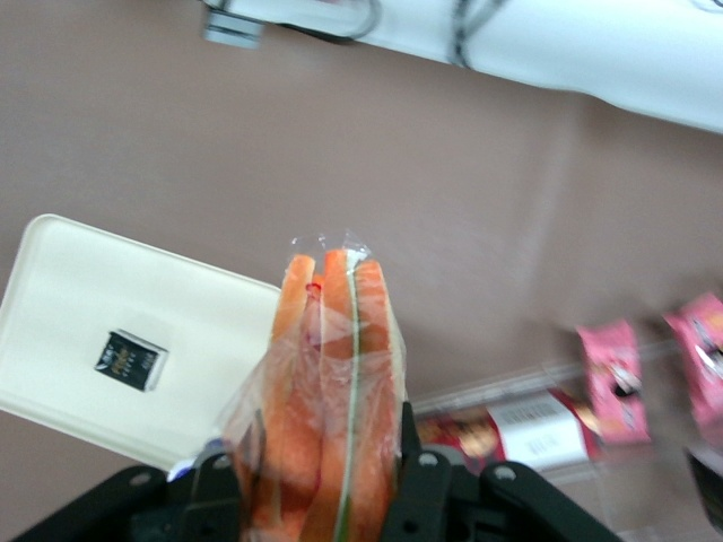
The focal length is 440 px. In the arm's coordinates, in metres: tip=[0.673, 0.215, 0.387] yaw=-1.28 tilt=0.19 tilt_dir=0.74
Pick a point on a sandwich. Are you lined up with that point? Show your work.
Sandwich: at (328, 395)
Where the gripper would land: (339, 421)
Error right in the picture ≈ 0.003 m
Error up in the picture ≈ 0.017 m
Picture right, in the arm's axes = (cos(yaw), sin(yaw)) = (cos(-1.28), sin(-1.28)) = (0.287, -0.958)
Picture up, in the arm's axes = (-sin(yaw), cos(yaw)) = (0.958, 0.287)
Move = error right * picture right + error up * picture up = 0.003 * (0.287, -0.958) + 0.017 * (0.958, 0.287) = (0.017, 0.002) m
Target = tip + move = (0.673, 0.215) + (0.017, 0.002) = (0.690, 0.217) m
Length of the move = sqrt(0.017^2 + 0.002^2) = 0.017 m
Lined up (within 0.02 m)? 0.017 < 0.02, so yes
